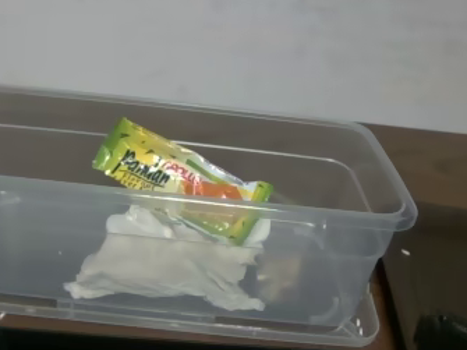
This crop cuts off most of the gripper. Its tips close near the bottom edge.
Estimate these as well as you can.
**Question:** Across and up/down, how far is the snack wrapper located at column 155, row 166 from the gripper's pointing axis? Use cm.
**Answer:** Left by 3.9 cm, down by 7.4 cm

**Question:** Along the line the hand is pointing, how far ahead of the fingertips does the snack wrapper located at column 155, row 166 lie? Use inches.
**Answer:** 9.6 in

